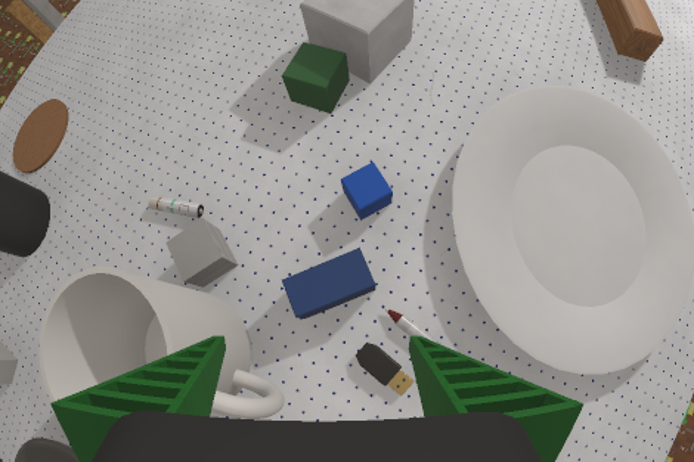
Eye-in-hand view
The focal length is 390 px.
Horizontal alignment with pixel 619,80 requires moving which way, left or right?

right

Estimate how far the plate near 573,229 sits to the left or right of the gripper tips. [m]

0.176 m right

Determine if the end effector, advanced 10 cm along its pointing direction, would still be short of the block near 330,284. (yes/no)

no

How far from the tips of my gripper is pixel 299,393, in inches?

about 4.8 in

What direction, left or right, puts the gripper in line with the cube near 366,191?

right

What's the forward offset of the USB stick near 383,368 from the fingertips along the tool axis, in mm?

about 75 mm

